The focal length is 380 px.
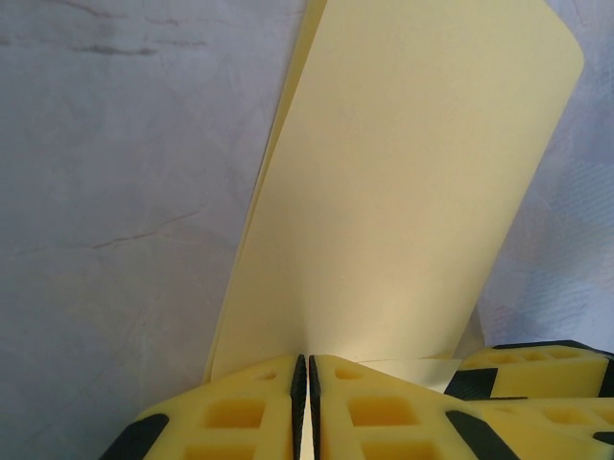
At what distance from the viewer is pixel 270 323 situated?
8.2 centimetres

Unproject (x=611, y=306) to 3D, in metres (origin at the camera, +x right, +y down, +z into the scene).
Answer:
(0.256, 0.062, 0.308)

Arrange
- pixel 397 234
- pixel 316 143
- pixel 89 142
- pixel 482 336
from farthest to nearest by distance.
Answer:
1. pixel 482 336
2. pixel 397 234
3. pixel 316 143
4. pixel 89 142

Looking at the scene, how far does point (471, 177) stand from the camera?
4.44 inches

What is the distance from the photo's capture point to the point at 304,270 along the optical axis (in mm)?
84

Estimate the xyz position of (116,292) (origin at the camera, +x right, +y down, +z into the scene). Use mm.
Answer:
(-30, 10, 61)

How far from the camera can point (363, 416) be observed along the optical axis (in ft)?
0.227

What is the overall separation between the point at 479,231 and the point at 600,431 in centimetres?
6.2

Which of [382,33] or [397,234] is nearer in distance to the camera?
[382,33]

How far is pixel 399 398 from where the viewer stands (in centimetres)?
6.7

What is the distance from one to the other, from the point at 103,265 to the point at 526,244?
0.527 ft

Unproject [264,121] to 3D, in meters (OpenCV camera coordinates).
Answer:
(-0.007, -0.020, 0.067)

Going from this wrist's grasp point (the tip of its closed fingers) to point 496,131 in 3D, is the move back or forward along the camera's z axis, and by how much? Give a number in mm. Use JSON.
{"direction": "forward", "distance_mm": 20}

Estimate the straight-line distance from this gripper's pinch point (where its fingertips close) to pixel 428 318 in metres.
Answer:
0.051

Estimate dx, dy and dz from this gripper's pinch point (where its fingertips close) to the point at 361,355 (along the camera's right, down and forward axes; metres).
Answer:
(0.016, 0.000, 0.014)

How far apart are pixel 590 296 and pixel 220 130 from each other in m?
0.291

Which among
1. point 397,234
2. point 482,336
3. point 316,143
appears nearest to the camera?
point 316,143

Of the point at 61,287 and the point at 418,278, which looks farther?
the point at 418,278

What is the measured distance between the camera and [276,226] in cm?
7.6

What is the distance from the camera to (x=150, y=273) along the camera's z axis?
0.063 meters

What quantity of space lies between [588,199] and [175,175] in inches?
8.26

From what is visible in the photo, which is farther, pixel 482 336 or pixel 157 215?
pixel 482 336

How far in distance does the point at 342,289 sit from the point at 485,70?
0.232 ft

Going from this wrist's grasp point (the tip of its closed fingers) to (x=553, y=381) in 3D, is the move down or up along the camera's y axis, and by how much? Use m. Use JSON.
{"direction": "down", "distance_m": 0.021}

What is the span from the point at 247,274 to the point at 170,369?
2.3 centimetres

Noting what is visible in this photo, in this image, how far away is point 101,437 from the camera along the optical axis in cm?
6.7

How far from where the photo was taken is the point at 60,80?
48 millimetres
